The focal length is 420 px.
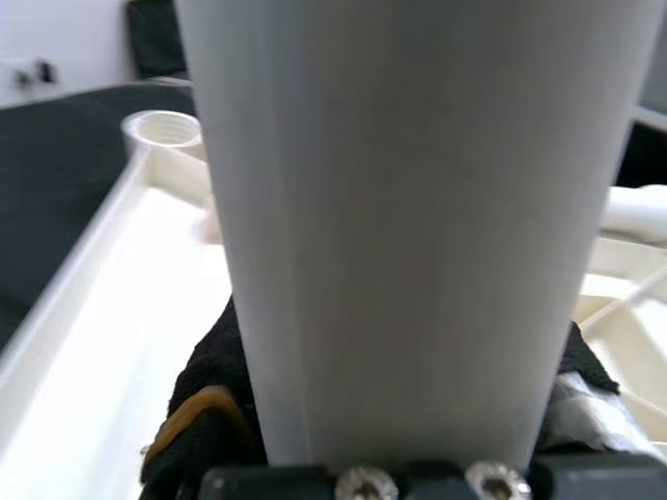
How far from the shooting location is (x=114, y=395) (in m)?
0.17

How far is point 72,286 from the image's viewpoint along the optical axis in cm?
20.4

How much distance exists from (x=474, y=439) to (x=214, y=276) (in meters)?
0.21

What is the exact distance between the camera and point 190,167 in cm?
30.4

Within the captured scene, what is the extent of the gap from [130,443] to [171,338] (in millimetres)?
56

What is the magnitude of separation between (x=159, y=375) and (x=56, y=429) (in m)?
0.04

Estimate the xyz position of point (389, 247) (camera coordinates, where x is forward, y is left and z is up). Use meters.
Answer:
(0.053, -0.007, 0.000)

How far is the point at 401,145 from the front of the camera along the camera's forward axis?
4.9 centimetres

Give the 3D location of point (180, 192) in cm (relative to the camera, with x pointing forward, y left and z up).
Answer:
(28.5, 10.3, 3.5)

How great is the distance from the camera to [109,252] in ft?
0.78

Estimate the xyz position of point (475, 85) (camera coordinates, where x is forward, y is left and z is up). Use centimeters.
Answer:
(4.6, -1.6, 1.7)

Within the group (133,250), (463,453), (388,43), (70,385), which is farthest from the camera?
(133,250)

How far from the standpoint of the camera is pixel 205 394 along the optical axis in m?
0.07

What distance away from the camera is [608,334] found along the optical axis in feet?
0.97

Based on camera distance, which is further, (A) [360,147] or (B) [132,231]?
(B) [132,231]

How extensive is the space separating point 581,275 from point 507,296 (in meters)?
0.02

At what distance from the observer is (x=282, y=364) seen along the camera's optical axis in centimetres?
6.8

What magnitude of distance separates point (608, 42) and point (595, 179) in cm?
1.6

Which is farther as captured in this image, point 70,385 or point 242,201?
point 70,385

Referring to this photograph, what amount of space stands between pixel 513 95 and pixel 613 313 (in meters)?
0.33

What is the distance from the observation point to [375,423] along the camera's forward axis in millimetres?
67

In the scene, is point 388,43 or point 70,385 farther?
point 70,385

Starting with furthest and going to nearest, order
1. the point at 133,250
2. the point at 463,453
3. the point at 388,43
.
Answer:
1. the point at 133,250
2. the point at 463,453
3. the point at 388,43
